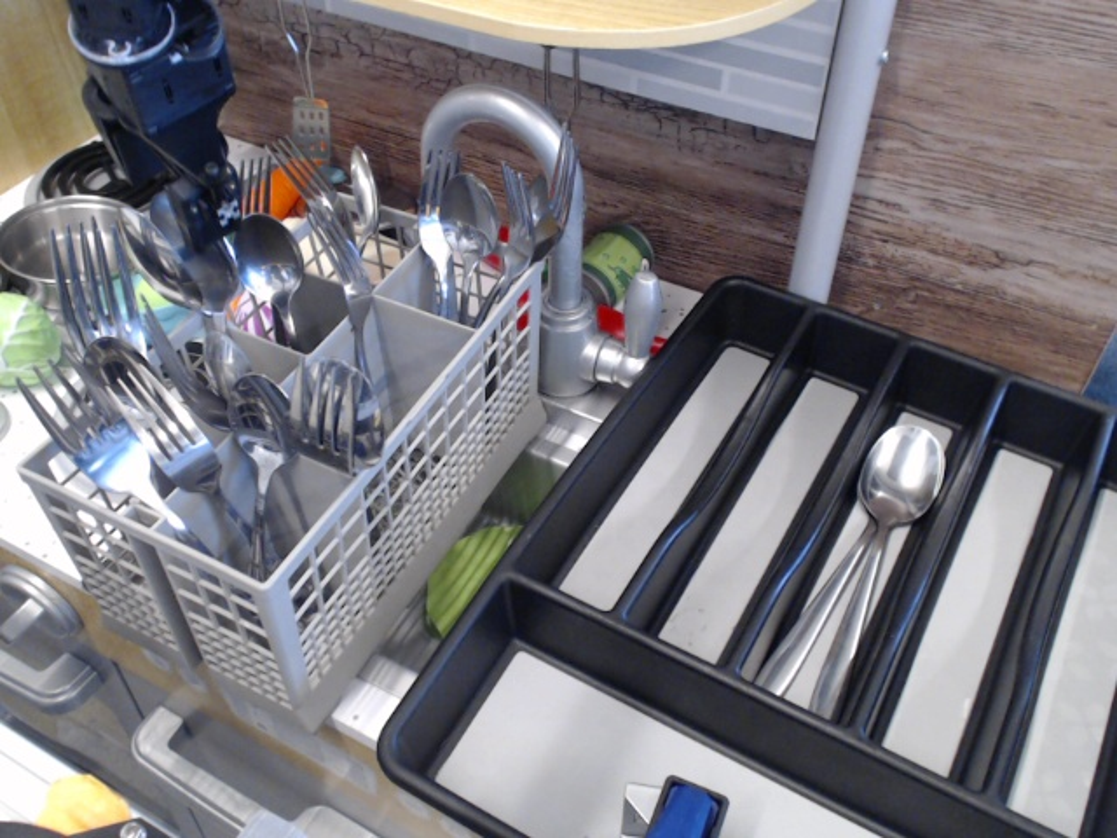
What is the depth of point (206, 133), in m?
0.452
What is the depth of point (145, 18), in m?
0.398
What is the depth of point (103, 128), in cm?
48.3
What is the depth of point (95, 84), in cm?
47.3
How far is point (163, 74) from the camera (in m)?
0.428
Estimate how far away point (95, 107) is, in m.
0.473
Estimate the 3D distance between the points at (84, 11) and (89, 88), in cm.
8.5
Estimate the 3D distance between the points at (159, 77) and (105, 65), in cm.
2.5
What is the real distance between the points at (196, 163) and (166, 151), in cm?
1.4
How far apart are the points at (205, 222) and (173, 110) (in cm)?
5.8
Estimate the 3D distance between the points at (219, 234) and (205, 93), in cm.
7.3
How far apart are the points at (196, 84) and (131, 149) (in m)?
0.080
